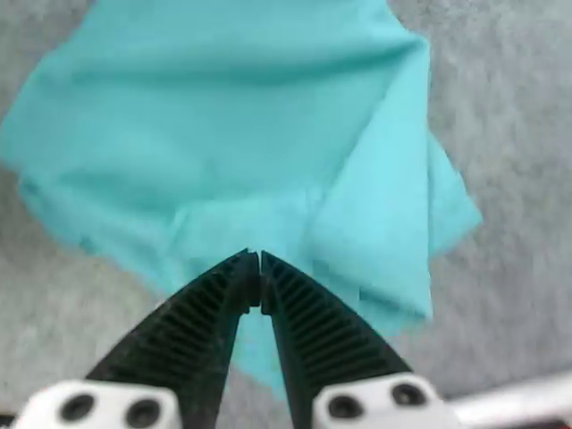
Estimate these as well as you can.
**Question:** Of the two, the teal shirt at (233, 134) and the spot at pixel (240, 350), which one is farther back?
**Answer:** The spot at pixel (240, 350).

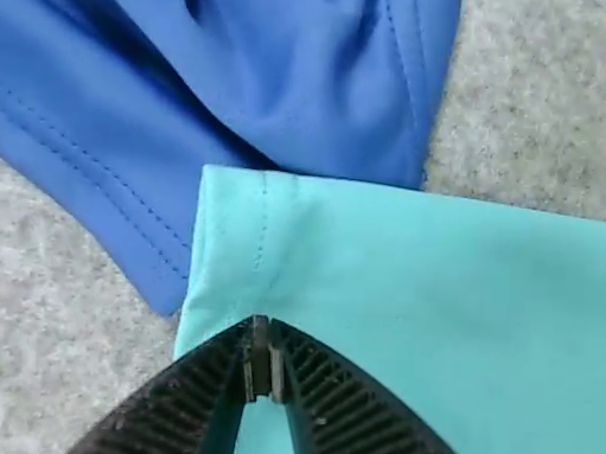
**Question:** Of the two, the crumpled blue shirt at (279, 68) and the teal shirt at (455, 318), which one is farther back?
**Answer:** The teal shirt.

